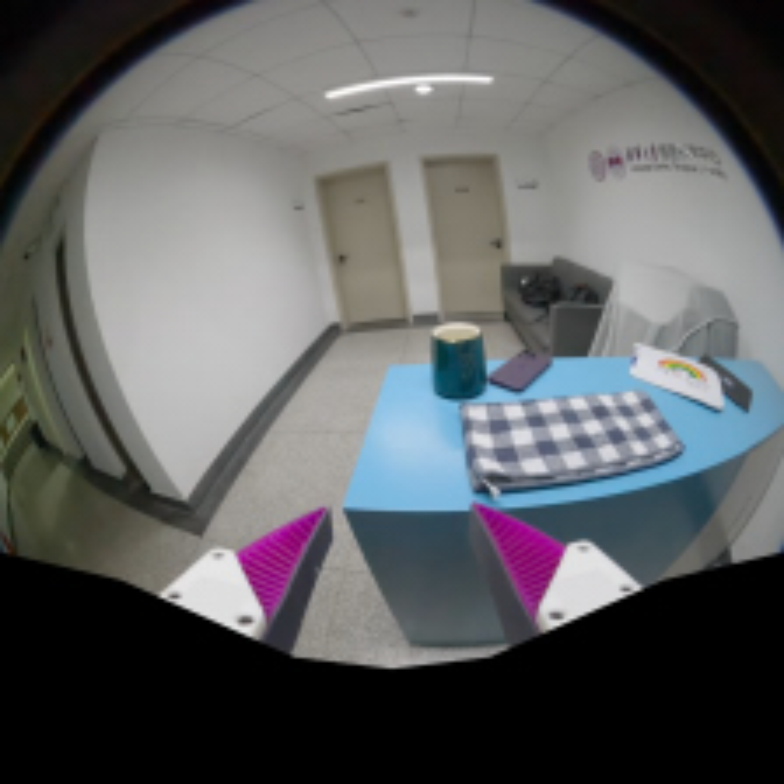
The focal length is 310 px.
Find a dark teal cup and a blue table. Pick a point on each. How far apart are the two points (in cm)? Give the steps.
Dark teal cup: at (460, 358), depth ≈ 52.3 cm
Blue table: at (421, 491), depth ≈ 38.6 cm
Difference across the image ≈ 20.4 cm
Depth difference = 52.3 − 38.6 = 13.7 cm
Distance = √(difference across the image² + depth difference²) = √(20.4² + 13.7²) = 24.6 cm
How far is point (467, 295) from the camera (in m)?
3.730
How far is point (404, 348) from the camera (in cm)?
328.3
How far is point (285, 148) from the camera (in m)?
2.543
